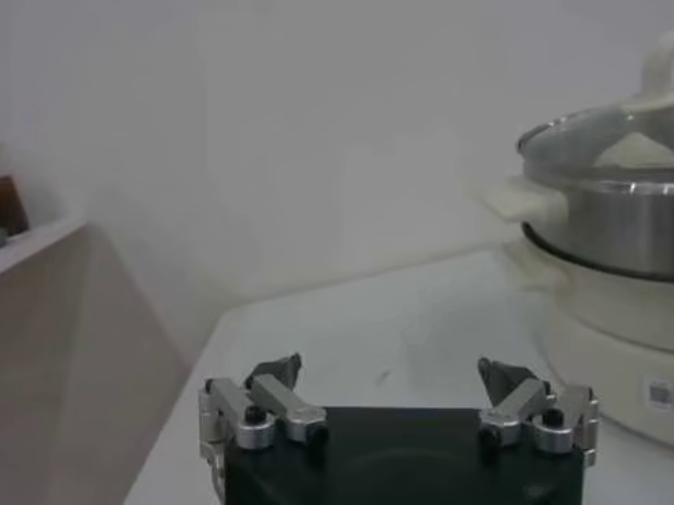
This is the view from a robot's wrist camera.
Input: The surface at column 37, row 220 or the surface at column 10, row 482, farther from camera?
Output: the surface at column 10, row 482
Input: The surface at column 347, row 115 and the surface at column 52, row 288: which of them is farther from the lens?
Output: the surface at column 52, row 288
Input: Does the gap between the lens and the surface at column 8, row 132 exceed 30cm?
Output: yes
Input: What's the 3D distance the surface at column 232, row 166 to the surface at column 10, row 482?
Output: 78.7cm
Input: What distance is the surface at column 232, row 166 from the camera at?
Output: 68.7cm
Input: How far is the surface at column 369, row 264 from me, looking through this camera?
Output: 73.0cm
